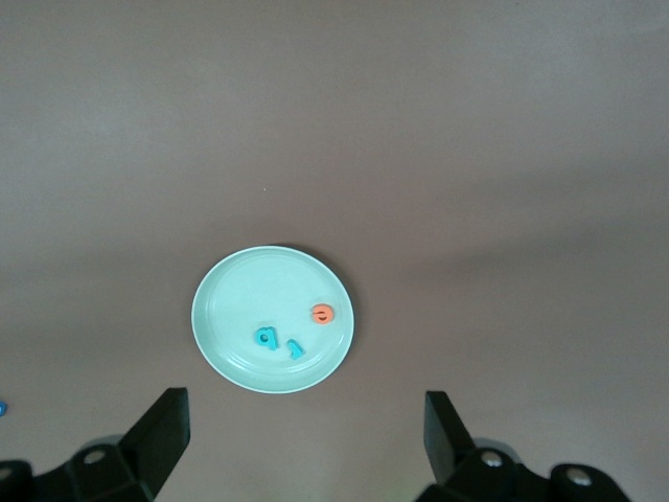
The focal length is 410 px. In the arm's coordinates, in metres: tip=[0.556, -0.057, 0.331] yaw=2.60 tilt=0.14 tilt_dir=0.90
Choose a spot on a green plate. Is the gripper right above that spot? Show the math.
Green plate: at (225, 345)
Where the gripper would land: (330, 231)
Offset right in the image ≈ -0.138 m
Offset up in the image ≈ -0.149 m
Image right, in the arm's axes = (cos(yaw), sin(yaw)) = (cos(2.60), sin(2.60)) = (-0.857, 0.516)
Image up, in the arm's axes = (-sin(yaw), cos(yaw)) = (-0.516, -0.857)
Move = offset right × image right + offset up × image up = -0.138 × (-0.857, 0.516) + (-0.149) × (-0.516, -0.857) = (0.195, 0.056) m
Goal = tip + move = (0.556, -0.057) + (0.195, 0.056) = (0.751, -0.001) m
Length of the move = √(0.195² + 0.056²) = 0.203 m
Lined up (within 0.02 m)? 0.203 ≥ 0.02, so no
